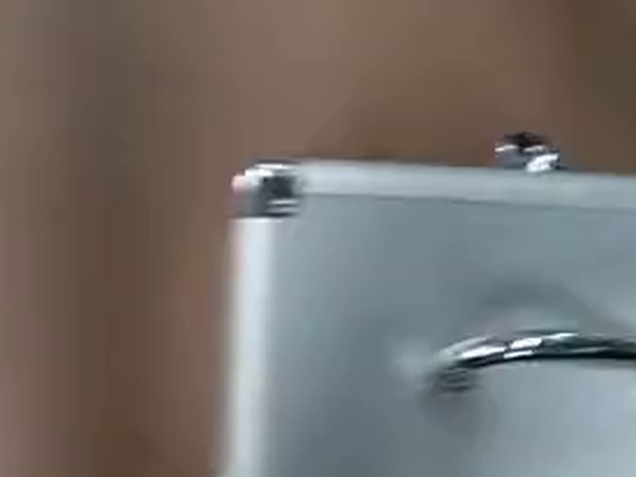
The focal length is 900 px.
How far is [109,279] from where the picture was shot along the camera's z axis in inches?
18.61

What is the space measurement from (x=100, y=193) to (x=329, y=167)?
0.598 feet

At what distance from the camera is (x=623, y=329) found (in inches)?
13.52

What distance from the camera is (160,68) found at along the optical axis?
48.5 centimetres

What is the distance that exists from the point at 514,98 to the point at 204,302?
0.199 metres

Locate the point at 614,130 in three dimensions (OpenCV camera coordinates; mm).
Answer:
(159, -56, 510)

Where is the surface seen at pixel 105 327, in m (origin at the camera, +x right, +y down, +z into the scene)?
(-0.114, 0.047, 0.470)

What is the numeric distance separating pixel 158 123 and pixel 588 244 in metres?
0.239

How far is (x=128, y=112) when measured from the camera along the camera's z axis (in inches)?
18.94

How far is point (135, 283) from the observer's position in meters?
0.474

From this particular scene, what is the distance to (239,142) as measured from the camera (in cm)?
48.6

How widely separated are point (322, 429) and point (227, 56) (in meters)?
0.237

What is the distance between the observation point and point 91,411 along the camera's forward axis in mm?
466

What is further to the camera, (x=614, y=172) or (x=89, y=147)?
(x=614, y=172)

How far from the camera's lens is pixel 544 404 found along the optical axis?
0.341m

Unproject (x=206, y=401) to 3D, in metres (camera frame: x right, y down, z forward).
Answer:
(-0.060, 0.087, 0.473)

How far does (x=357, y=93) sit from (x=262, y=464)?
23.7 cm

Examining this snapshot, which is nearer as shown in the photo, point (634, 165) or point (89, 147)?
point (89, 147)

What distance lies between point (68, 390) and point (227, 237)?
4.64 inches

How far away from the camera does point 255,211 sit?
13.03 inches
